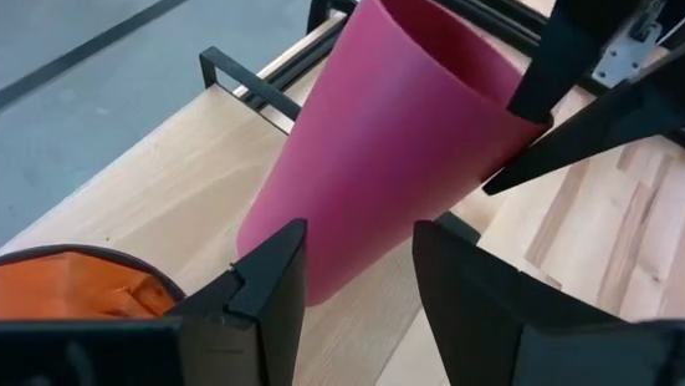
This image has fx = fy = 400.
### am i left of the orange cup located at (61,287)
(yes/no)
no

